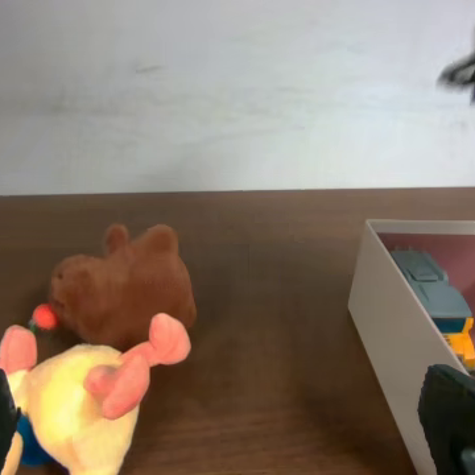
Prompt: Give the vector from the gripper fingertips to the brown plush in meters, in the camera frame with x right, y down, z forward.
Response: -0.076, 0.004, 0.228

